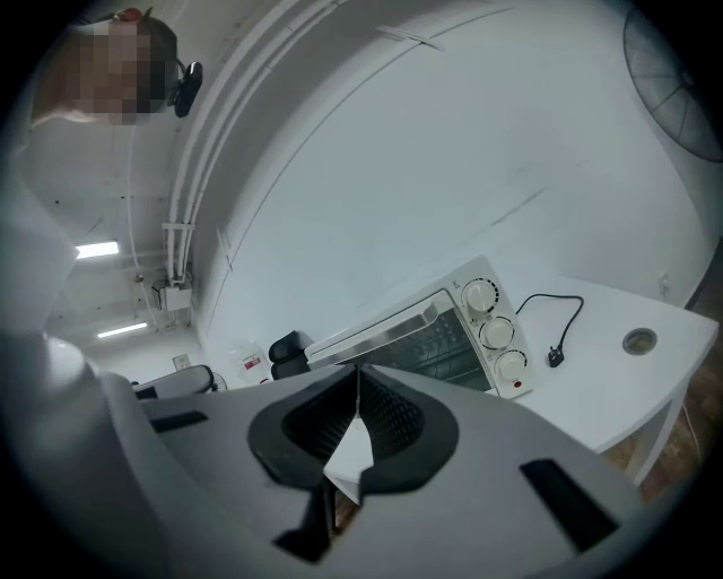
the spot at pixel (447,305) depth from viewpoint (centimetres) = 23.8
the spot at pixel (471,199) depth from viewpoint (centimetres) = 54.4
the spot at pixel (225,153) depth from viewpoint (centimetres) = 141.7
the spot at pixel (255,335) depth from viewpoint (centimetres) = 150.5
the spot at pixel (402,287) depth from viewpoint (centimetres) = 73.8
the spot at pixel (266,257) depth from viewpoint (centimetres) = 121.7
